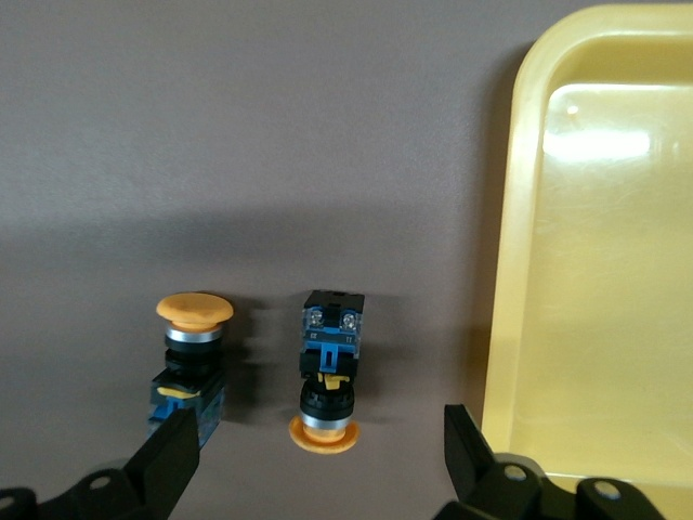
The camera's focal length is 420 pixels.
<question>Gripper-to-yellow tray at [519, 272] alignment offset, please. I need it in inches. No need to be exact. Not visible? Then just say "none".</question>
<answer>Right by 4 in; up by 2 in</answer>
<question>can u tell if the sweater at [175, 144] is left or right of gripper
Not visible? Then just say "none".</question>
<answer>none</answer>
